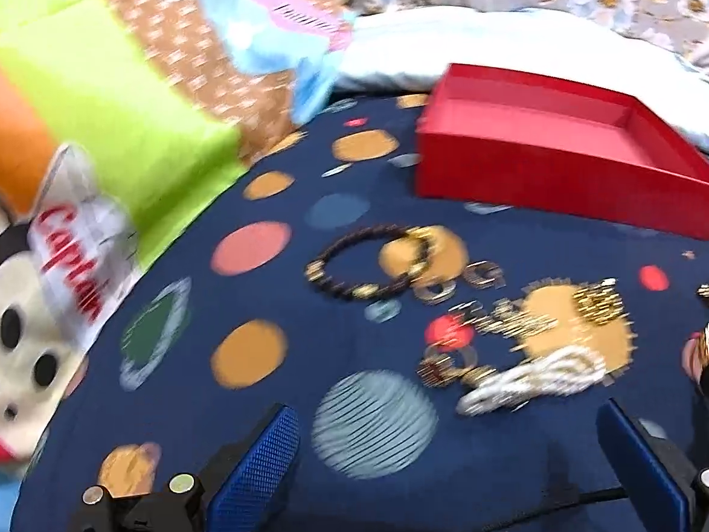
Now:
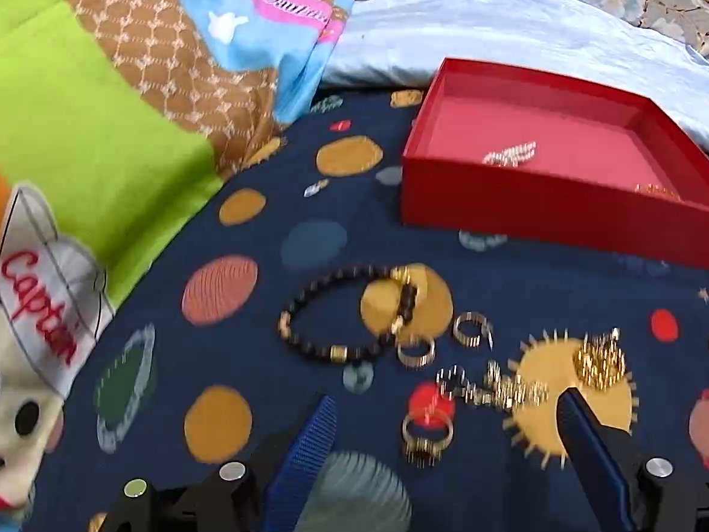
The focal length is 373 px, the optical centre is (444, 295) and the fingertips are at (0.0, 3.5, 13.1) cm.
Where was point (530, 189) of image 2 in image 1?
[532, 162]
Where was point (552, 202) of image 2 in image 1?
[550, 172]
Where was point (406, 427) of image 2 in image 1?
[427, 349]
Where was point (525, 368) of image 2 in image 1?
[532, 305]
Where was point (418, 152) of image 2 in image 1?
[432, 129]
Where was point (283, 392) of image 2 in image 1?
[313, 323]
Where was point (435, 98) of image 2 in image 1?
[442, 97]
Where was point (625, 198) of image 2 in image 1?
[614, 170]
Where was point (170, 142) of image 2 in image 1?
[201, 124]
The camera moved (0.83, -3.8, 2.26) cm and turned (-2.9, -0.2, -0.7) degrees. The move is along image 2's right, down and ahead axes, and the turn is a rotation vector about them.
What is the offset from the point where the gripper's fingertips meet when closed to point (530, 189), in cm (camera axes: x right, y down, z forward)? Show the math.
Match in image 1: (532, 162)
Lens distortion: too large to triangulate
Depth ≈ 19.1 cm
Right of the camera ≈ 4.7 cm
Down from the camera ≈ -5.7 cm
Offset = (right, down, depth) - fingertips = (4.7, -5.7, 19.1) - (0.0, 3.5, 13.1) = (4.7, -9.2, 6.0) cm
Between the fingers? no
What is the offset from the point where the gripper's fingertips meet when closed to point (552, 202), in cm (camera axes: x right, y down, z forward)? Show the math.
Match in image 1: (550, 172)
Lens distortion: too large to triangulate
Depth ≈ 19.6 cm
Right of the camera ≈ 6.0 cm
Down from the camera ≈ -5.2 cm
Offset = (right, down, depth) - fingertips = (6.0, -5.2, 19.6) - (0.0, 3.5, 13.1) = (6.0, -8.7, 6.5) cm
Between the fingers? no
